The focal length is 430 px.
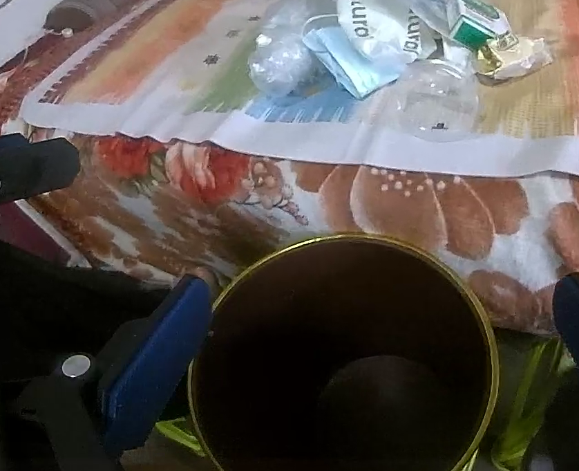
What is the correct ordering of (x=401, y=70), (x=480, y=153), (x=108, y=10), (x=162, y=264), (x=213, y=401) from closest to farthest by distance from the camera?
(x=480, y=153) → (x=213, y=401) → (x=401, y=70) → (x=162, y=264) → (x=108, y=10)

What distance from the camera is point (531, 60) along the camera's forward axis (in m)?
0.327

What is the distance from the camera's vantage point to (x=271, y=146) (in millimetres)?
392

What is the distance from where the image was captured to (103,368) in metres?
0.087

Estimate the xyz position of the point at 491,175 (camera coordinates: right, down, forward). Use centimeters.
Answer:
(15.1, -4.3, 29.2)

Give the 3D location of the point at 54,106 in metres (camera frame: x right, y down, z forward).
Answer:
(-0.413, -0.193, 0.622)

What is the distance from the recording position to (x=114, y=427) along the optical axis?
0.079 metres

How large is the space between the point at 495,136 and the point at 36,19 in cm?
122.7

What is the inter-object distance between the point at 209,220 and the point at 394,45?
275mm

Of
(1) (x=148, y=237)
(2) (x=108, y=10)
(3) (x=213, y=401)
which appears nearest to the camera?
(3) (x=213, y=401)

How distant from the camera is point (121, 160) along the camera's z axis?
19.91 inches

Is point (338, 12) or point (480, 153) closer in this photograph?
point (480, 153)

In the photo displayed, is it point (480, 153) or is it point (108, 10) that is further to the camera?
point (108, 10)

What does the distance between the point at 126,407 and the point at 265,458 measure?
326mm

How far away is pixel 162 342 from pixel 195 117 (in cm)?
39.8

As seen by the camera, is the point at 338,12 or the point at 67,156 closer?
the point at 67,156

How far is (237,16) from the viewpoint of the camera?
2.010ft

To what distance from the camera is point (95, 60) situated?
2.249 ft

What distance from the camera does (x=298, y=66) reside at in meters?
0.389

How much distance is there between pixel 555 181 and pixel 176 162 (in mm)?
373

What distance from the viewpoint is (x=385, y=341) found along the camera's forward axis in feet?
1.718

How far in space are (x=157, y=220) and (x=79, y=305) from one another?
229mm

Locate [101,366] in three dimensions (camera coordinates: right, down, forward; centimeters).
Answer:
(-4.4, 3.1, 8.8)
